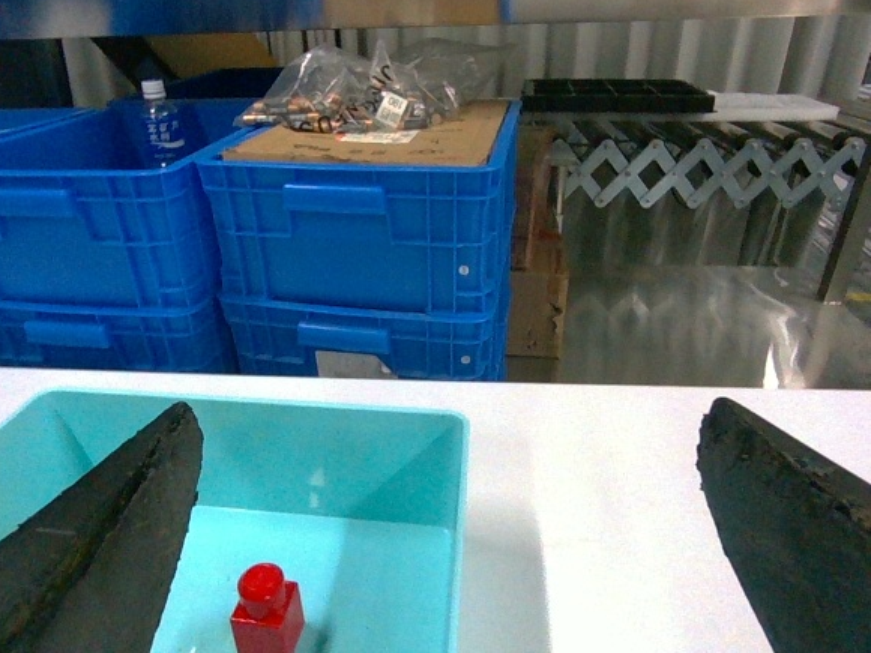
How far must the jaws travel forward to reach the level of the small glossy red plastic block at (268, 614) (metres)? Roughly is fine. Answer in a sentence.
Along where the gripper points, the separation between its tips and the small glossy red plastic block at (268, 614) is 0.12 metres.
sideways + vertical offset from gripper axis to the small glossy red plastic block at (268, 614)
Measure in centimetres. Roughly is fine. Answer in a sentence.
The in-plane displacement from the gripper axis to the small glossy red plastic block at (268, 614) amounts to 8 centimetres to the left and 24 centimetres down.
